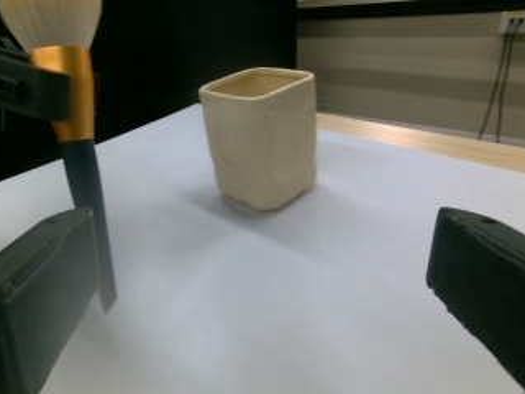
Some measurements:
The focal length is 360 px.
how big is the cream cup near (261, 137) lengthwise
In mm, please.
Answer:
approx. 136 millimetres
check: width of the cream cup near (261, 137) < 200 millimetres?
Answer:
yes
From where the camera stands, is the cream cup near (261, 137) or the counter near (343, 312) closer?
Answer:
the counter
